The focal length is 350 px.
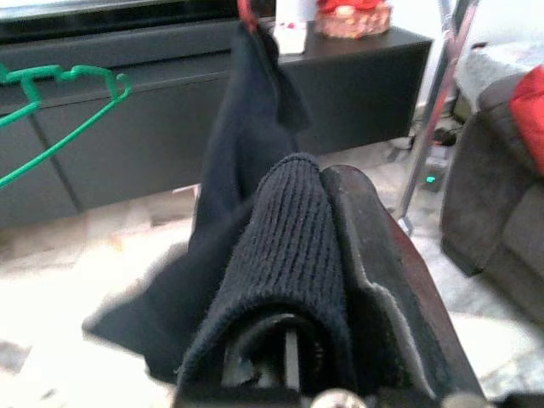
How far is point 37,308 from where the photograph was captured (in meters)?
0.932

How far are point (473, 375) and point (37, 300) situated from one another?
1143mm

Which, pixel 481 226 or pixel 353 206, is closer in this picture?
pixel 353 206

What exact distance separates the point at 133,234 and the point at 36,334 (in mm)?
363

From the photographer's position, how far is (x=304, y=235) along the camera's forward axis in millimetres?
62

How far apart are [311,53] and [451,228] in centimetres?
66.1

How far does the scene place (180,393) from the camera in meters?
0.056

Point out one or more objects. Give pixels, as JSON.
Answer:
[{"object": "dark fabric", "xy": [289, 255]}]

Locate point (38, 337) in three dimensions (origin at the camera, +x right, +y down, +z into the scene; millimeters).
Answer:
(-588, 352, 864)

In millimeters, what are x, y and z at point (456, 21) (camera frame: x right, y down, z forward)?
(304, -291, 567)

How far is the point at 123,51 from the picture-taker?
34.02 inches

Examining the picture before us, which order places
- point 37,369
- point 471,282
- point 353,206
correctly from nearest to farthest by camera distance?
point 353,206 → point 37,369 → point 471,282

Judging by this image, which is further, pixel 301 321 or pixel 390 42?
pixel 390 42

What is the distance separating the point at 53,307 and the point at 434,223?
120.1cm

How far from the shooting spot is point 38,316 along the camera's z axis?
2.994ft

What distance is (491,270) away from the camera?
949mm

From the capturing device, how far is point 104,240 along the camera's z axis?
1075 mm

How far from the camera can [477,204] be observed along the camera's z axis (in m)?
0.913
